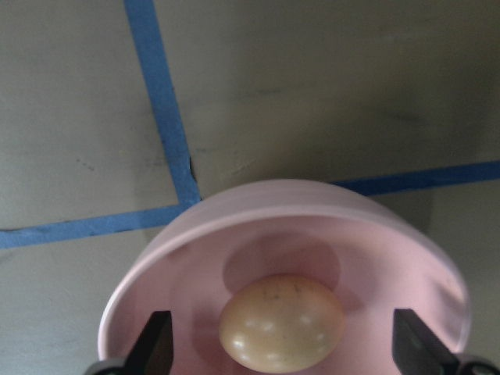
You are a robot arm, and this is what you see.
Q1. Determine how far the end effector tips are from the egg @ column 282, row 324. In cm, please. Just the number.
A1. 0.8

